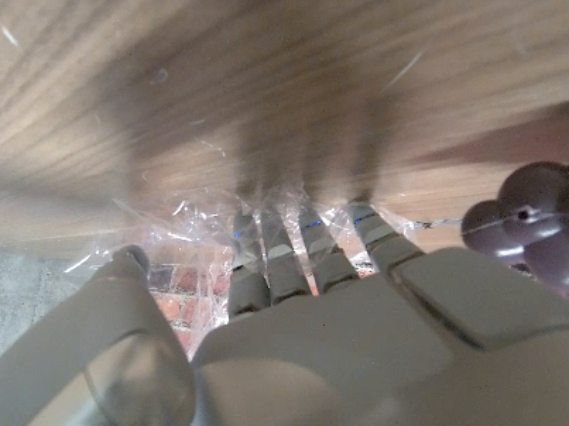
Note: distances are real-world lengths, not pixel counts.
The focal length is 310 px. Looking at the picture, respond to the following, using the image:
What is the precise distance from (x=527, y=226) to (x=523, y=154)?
0.138 ft

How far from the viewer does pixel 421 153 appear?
131mm

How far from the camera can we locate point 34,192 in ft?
0.615

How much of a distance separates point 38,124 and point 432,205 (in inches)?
7.93

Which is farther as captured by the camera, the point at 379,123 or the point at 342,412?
the point at 379,123

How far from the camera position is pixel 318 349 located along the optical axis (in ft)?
0.212

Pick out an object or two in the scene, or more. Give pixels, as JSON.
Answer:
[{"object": "wrap", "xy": [175, 223]}]

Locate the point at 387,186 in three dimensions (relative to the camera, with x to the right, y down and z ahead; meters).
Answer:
(0.051, -0.012, 0.167)

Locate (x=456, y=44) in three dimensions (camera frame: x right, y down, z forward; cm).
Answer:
(3.8, -3.4, 7.7)

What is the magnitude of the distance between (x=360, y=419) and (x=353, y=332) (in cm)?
1.6

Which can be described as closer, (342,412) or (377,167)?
(342,412)

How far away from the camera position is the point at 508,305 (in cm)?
6.6

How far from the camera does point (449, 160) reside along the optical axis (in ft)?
0.449

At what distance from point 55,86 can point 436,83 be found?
4.24 inches

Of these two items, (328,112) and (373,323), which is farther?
(328,112)

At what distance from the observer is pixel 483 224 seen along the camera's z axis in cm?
11.1

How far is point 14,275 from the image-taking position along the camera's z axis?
67.3 cm

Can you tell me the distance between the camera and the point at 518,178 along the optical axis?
0.106m
